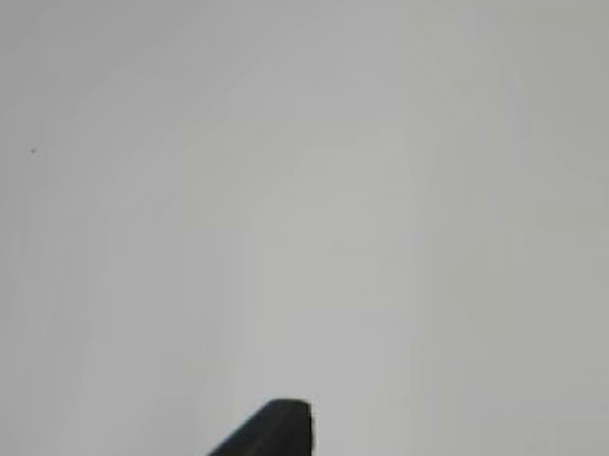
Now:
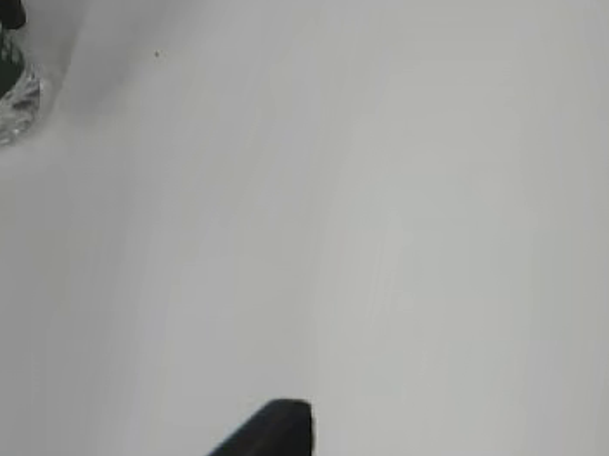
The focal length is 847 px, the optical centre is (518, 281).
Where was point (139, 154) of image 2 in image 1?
[1, 240]
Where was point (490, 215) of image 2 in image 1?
[349, 295]
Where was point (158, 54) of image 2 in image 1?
[29, 152]
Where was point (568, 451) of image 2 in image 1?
out of view
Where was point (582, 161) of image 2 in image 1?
[436, 249]
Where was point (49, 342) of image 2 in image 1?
out of view
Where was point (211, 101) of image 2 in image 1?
[80, 193]
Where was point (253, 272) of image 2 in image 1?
[110, 347]
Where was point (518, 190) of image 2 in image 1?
[376, 274]
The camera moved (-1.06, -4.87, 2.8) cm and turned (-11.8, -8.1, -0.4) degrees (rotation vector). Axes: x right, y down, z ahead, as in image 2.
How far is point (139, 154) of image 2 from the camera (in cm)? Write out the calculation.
Same point in image 1: (1, 240)
Lens distortion: small
With the camera's turn undone = (1, 240) rotated by (11.8, 8.1, 0.4) degrees = (142, 67)
Shift in y = 67 - 154 = -87 px
Pixels from centre = 67 - 281 = -214 px
Depth = (focal length * move down - pixels from centre * move ahead) / shift = (847 * (-4.87) - (-214) * 2.8) / (-87) = (-4124.89 - (-599.2)) / (-87) = -3525.69 / (-87) = 40.5 cm
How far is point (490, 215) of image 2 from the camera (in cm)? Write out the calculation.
Same point in image 1: (349, 295)
Lens distortion: small
With the camera's turn undone = (349, 295) rotated by (11.8, 8.1, 0.4) degrees = (470, 119)
Shift in y = 119 - 215 = -96 px
Pixels from centre = 119 - 281 = -162 px
Depth = (focal length * move down - pixels from centre * move ahead) / shift = (847 * (-4.87) - (-162) * 2.8) / (-96) = (-4124.89 - (-453.6)) / (-96) = -3671.29 / (-96) = 38.2 cm
